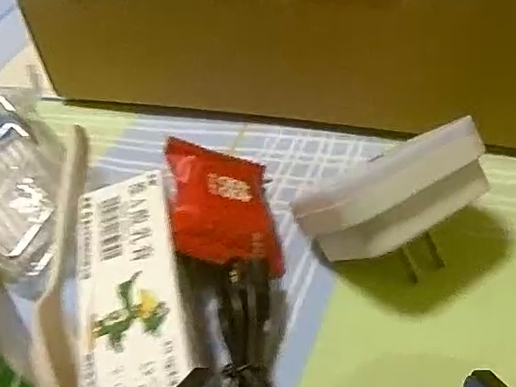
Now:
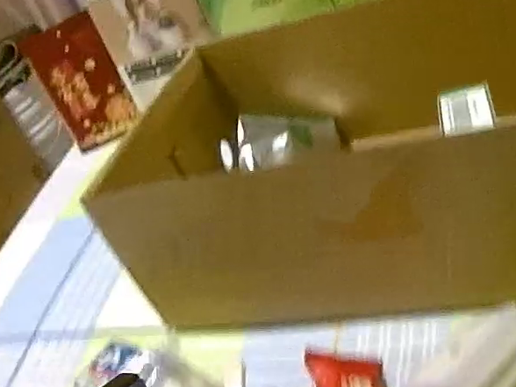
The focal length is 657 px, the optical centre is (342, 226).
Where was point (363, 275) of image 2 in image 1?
[288, 57]
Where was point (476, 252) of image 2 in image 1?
[436, 55]
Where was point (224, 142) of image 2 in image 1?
out of view
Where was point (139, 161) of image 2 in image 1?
out of view
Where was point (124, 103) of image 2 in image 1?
out of view
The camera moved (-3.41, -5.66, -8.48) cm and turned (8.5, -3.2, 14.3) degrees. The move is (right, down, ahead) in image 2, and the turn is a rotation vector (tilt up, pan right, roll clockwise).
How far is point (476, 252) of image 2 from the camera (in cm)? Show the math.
Same point in image 1: (436, 55)
Lens distortion: too large to triangulate
Depth ≈ 36.2 cm
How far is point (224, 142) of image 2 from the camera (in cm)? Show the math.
Same point in image 1: out of view, so can't triangulate
Depth ≈ 57.0 cm
